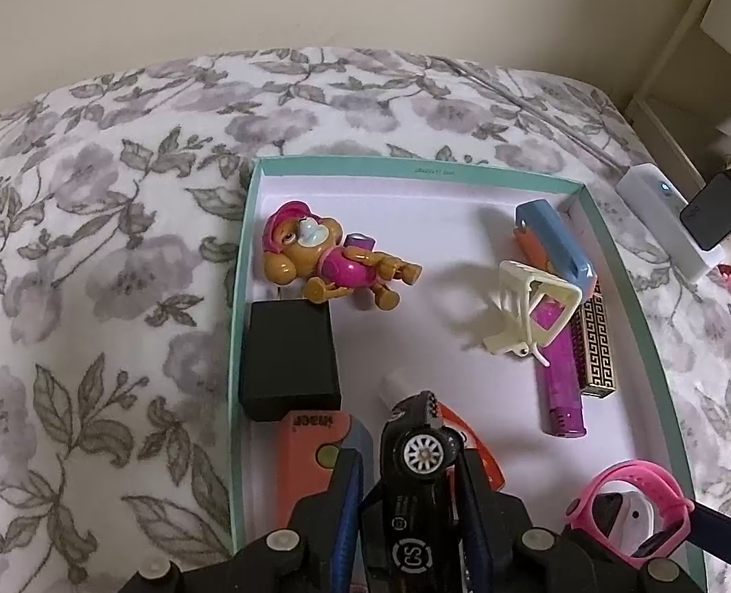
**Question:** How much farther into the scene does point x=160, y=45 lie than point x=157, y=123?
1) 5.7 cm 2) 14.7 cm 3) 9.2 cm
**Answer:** 1)

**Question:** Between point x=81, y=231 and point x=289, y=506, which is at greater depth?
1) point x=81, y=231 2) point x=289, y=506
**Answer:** 1)

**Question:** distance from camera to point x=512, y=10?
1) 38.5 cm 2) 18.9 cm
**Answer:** 1)

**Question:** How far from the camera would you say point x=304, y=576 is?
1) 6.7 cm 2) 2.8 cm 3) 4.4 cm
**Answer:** 1)

